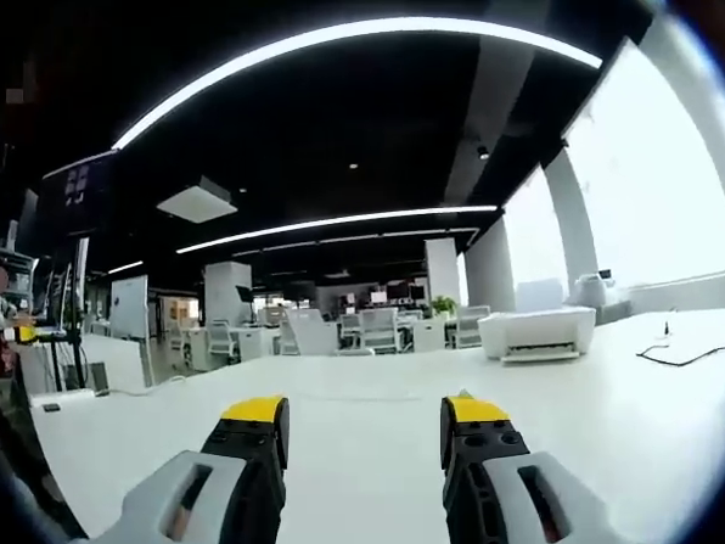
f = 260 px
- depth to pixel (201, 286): 5.4 m
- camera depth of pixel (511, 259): 4.0 m
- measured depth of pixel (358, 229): 5.4 m
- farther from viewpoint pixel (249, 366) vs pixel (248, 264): pixel (248, 264)
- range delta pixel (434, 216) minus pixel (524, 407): 4.5 m
